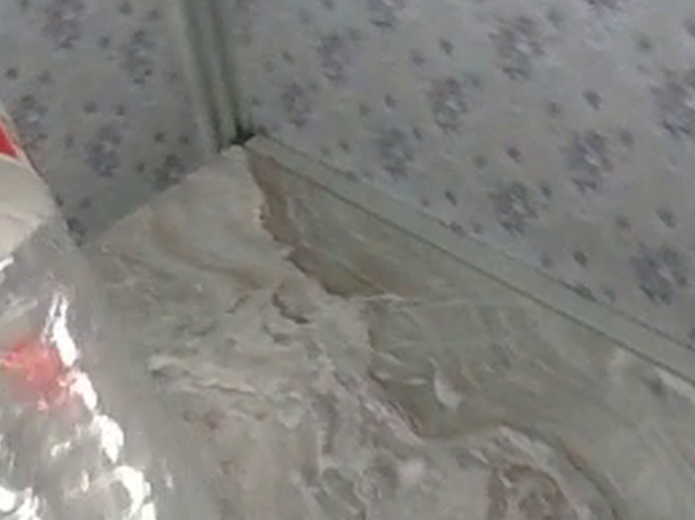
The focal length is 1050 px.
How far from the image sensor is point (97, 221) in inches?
37.18

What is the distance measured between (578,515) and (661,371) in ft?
0.420

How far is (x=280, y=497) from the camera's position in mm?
654

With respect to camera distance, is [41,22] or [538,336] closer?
[538,336]

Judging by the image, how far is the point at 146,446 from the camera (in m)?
0.243

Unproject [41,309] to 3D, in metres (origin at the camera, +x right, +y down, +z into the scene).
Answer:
(-0.071, 0.011, 0.238)

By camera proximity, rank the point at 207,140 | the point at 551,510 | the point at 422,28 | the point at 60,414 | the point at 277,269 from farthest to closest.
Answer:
the point at 207,140
the point at 277,269
the point at 422,28
the point at 551,510
the point at 60,414

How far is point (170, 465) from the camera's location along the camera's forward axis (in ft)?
0.800

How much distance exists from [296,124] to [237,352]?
260 millimetres

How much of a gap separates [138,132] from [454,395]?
403 millimetres

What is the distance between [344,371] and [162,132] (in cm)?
34.2

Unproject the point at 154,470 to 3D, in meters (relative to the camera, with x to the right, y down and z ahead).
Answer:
(-0.046, 0.050, 0.242)

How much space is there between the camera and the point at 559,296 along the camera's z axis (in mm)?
769

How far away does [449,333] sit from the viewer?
2.458ft

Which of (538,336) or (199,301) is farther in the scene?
(199,301)

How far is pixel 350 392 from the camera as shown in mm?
715

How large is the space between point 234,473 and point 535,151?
0.296 m

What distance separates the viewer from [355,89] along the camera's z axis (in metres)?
0.851

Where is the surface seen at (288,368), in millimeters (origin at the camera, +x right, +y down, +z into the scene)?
(-42, 76, 736)

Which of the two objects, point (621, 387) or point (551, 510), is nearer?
point (551, 510)

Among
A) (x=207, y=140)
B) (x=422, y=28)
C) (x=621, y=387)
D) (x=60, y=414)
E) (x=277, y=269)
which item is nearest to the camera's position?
(x=60, y=414)

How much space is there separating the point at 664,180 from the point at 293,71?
1.107ft

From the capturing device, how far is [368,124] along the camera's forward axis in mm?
863
